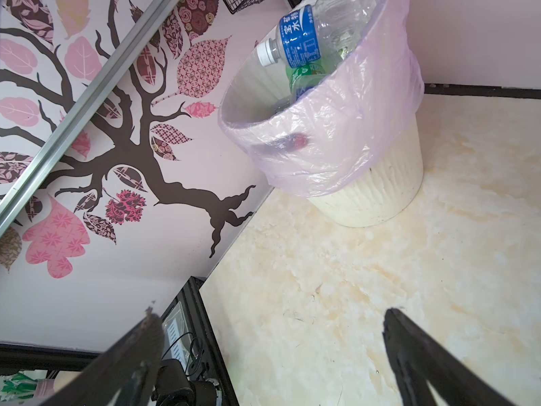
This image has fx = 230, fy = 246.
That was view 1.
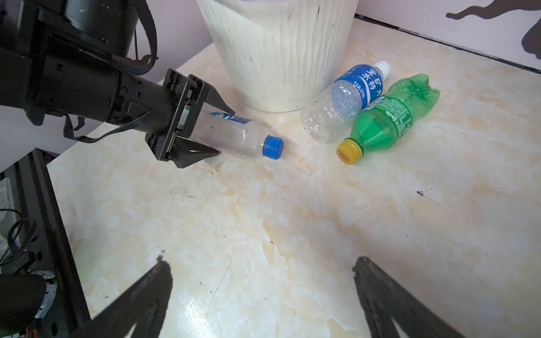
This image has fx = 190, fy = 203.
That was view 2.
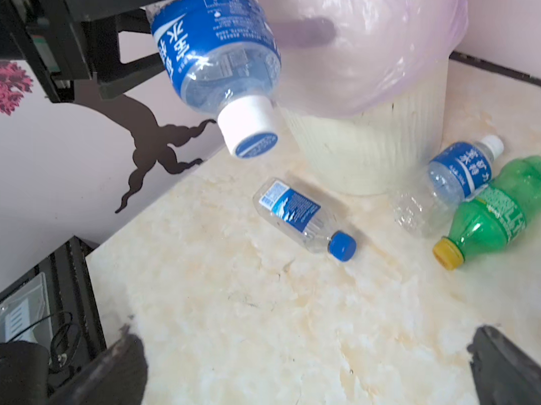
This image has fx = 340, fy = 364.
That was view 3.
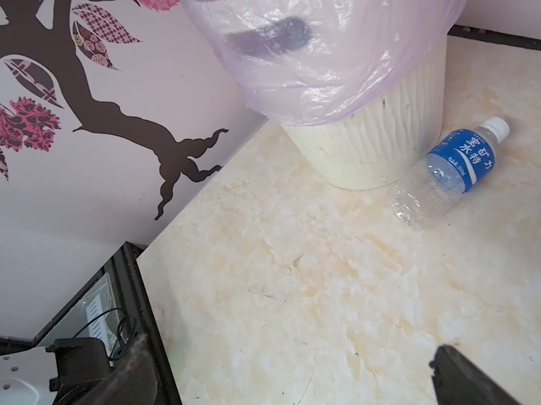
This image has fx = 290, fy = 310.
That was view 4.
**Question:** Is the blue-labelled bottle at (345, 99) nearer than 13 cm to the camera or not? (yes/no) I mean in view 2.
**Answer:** no

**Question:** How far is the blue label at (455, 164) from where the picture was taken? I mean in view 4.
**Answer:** I'd estimate 31.6 cm.

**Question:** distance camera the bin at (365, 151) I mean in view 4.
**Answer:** Roughly 34.8 cm.

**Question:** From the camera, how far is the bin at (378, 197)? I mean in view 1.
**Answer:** Roughly 35.6 cm from the viewpoint.

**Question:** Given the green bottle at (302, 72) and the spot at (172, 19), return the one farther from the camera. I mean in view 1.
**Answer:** The spot at (172, 19), it's more distant.

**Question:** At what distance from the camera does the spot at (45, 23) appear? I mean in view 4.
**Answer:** 44.3 cm from the camera.

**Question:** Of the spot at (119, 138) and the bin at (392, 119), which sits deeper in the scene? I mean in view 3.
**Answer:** The spot at (119, 138) is the farther one.

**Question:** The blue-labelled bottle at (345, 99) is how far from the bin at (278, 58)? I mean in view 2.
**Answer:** My estimate is 10.8 cm.

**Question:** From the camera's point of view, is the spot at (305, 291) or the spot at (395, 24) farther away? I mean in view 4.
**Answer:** That's the spot at (305, 291).

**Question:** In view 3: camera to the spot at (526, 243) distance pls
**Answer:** It's 36.3 cm away.

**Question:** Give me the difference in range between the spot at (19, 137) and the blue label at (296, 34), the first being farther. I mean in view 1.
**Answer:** The spot at (19, 137) is farther by 8.8 cm.

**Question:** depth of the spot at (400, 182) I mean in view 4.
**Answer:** Roughly 40.6 cm from the viewpoint.

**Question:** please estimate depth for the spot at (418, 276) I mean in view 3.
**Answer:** Depth: 39.4 cm.

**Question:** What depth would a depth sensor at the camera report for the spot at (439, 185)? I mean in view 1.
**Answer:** Its depth is about 38.9 cm.

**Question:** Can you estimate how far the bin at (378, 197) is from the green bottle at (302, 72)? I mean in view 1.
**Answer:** Approximately 22.2 cm.

